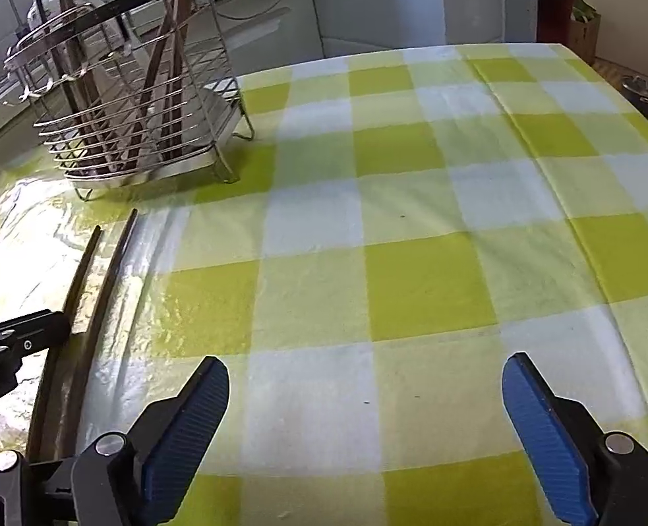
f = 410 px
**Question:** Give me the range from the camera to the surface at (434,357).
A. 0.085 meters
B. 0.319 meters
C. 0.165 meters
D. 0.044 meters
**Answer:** C.

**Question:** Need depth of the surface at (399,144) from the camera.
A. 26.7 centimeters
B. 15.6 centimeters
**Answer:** A.

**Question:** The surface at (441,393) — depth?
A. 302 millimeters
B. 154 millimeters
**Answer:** B.

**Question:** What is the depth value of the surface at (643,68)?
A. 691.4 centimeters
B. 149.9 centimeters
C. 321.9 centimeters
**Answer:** B.

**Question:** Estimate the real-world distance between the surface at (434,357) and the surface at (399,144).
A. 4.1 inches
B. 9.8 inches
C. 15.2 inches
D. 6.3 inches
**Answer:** D.

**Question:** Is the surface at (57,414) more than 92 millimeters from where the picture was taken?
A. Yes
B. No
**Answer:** A.

